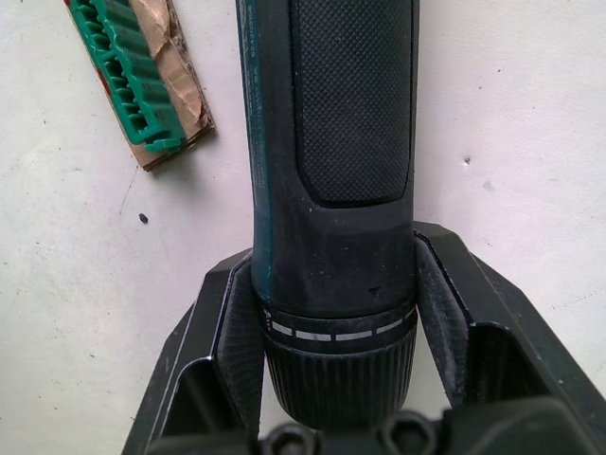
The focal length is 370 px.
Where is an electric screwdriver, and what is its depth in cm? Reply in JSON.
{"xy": [329, 65], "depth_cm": 6.6}
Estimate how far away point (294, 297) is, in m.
0.08
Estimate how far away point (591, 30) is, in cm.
8.9
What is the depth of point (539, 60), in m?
0.09
